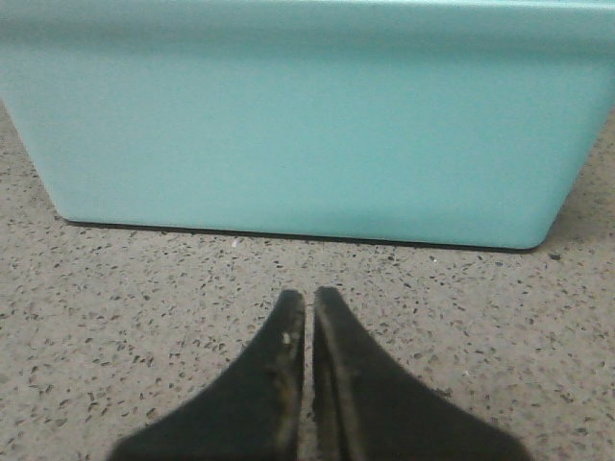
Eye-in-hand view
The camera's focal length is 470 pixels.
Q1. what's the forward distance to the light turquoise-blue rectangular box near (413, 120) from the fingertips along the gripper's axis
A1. 7.0 cm.

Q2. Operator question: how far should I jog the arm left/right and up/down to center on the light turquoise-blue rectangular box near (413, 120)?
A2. Right 3.8 cm; up 4.3 cm.

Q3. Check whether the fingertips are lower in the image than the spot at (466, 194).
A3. Yes.

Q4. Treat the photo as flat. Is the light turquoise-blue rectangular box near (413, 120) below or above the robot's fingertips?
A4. Above.

